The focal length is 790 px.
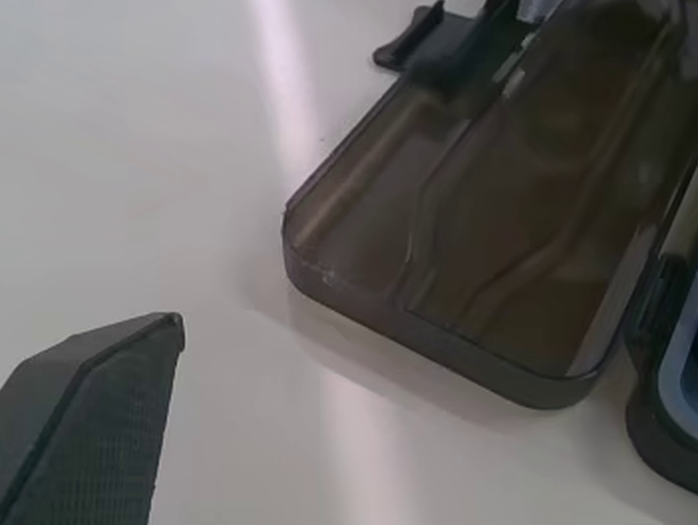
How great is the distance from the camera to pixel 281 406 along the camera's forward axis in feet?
0.576

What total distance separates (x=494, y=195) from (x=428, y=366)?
0.052 meters

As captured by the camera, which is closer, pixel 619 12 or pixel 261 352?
pixel 261 352

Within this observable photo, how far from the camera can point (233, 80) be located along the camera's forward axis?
9.35 inches

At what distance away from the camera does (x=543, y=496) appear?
165 millimetres

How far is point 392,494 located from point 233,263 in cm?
7.0

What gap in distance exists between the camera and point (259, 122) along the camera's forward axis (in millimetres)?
228

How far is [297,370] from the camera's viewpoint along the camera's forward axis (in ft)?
0.595

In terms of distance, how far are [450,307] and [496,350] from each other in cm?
1.5

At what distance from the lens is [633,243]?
19.7cm

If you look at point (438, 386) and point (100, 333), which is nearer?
point (100, 333)

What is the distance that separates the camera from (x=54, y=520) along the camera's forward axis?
6.6 centimetres

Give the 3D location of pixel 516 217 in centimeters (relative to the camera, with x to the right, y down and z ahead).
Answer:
(4.3, -1.2, 20.2)

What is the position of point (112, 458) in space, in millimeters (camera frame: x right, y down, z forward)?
(-23, 19, 78)

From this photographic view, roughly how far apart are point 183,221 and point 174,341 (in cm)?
10.9

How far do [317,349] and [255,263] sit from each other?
1.14 inches

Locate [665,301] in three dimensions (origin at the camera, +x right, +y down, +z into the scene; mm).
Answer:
(73, 9, 178)

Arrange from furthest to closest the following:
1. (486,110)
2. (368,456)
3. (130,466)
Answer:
(486,110) > (368,456) > (130,466)

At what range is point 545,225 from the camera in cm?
20.1

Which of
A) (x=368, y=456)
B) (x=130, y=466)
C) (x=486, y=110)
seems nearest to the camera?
(x=130, y=466)

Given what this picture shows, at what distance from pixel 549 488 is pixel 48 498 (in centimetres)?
12.5

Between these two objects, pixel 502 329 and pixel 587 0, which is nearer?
pixel 502 329

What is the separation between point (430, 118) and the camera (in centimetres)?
22.2
